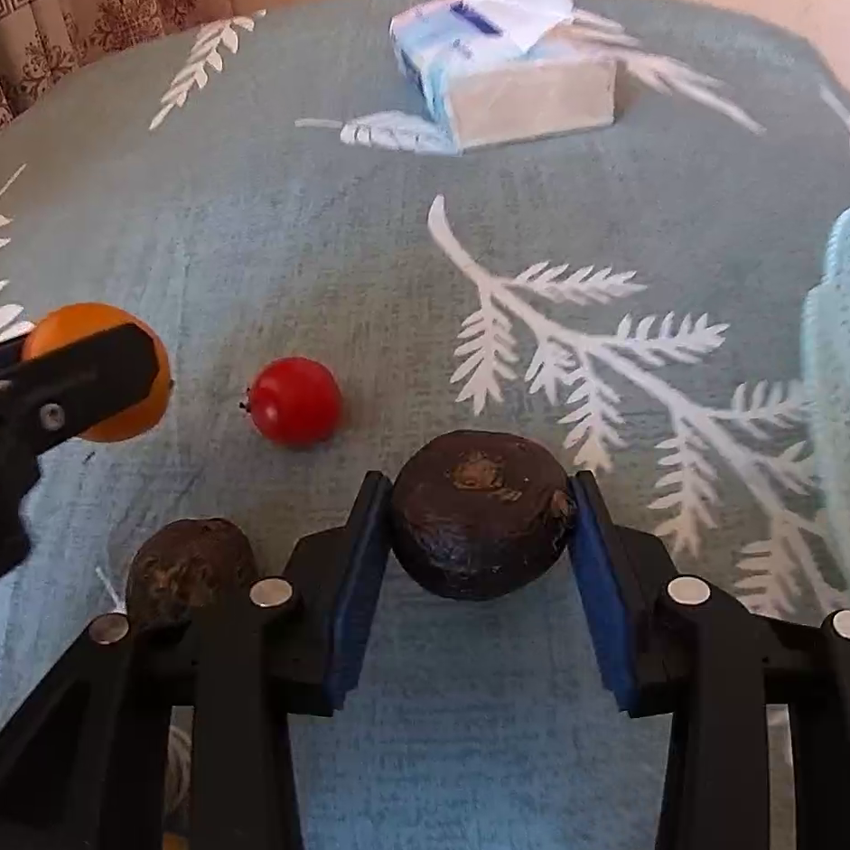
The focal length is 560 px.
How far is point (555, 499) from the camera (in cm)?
10.9
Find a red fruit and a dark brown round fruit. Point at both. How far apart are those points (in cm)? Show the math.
Red fruit: at (292, 403), depth ≈ 15.2 cm
Dark brown round fruit: at (482, 509), depth ≈ 10.6 cm
Gap across the image ≈ 5.6 cm
Depth gap = 15.2 - 10.6 = 4.6 cm
Straight-line distance = sqrt(gap across the image^2 + depth gap^2) = sqrt(5.6^2 + 4.6^2) = 7.2 cm
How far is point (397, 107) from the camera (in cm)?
30.1
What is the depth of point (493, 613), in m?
0.128
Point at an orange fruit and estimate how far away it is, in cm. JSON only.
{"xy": [71, 322], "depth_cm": 11.8}
